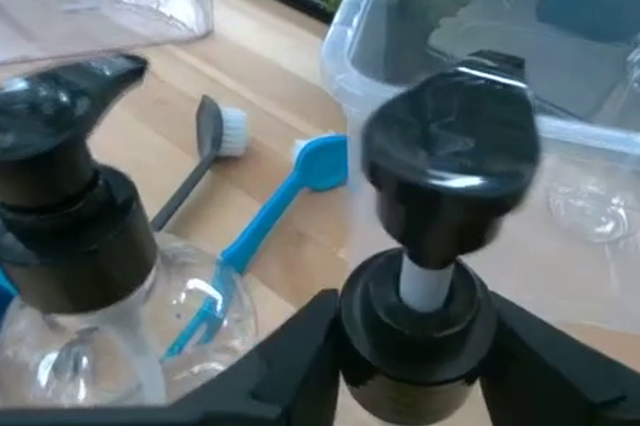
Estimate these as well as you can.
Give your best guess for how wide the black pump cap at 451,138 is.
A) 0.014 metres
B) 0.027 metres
B
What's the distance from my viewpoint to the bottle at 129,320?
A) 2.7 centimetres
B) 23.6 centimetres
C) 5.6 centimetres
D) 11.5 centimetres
D
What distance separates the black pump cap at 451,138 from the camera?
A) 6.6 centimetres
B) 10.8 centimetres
A
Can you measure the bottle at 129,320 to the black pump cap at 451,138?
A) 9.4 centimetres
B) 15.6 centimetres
A
